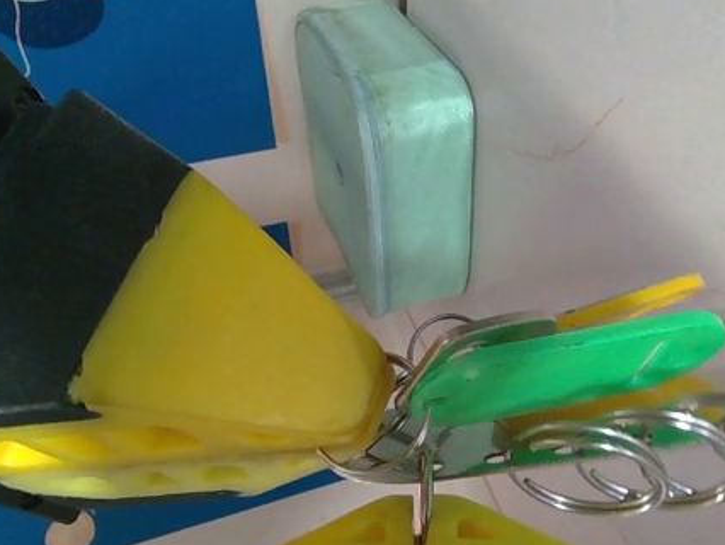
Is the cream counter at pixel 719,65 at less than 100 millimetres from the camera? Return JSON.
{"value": false}

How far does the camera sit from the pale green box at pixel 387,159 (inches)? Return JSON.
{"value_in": 19.9}

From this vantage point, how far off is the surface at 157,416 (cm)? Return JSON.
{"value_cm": 8.5}

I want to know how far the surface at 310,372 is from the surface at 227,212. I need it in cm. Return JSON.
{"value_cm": 2.5}

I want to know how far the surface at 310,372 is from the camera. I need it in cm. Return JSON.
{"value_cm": 9.2}

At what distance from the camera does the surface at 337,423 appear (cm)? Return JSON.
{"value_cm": 9.1}

